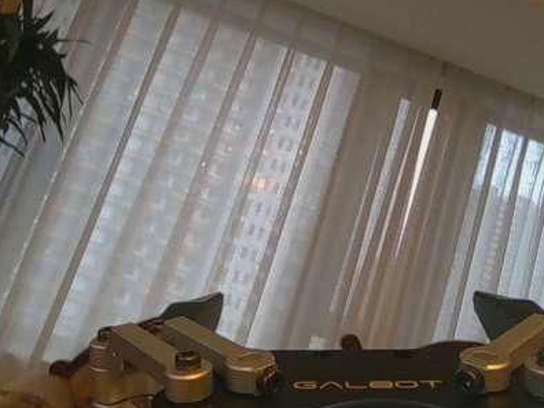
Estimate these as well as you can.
- From where this photo was taken, how far away is the surface at (307,175) (m)? No need to be exact.
- 2.5 m.
- the surface at (524,175) vs the surface at (511,54), which is further away
- The surface at (524,175).
- Work out how far the surface at (73,109) is from the surface at (307,175). I need it in m. No need to be exact.
- 1.1 m.
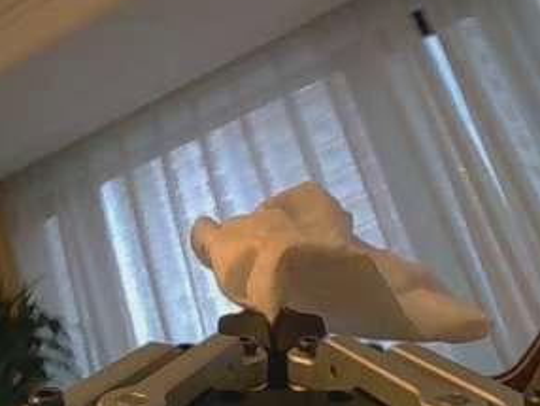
- From where this photo was taken, how far away is the surface at (469,70) (m)? No need to be exact.
- 2.6 m.
- Work out how far the surface at (365,133) is from the surface at (321,161). I need it in m. No need to be exact.
- 0.2 m.
